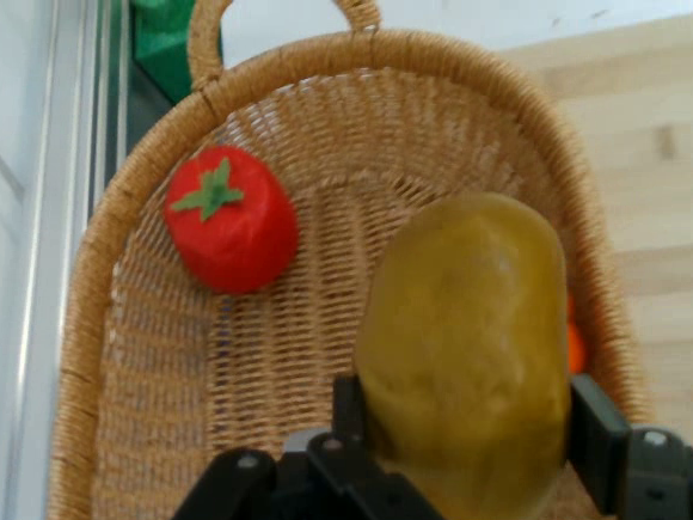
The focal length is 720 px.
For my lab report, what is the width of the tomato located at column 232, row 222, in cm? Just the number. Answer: 6.3
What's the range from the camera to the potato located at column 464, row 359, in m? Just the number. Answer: 0.158
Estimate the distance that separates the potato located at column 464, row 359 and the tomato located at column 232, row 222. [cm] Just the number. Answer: 22.6
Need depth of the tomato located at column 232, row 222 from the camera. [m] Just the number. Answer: 0.365
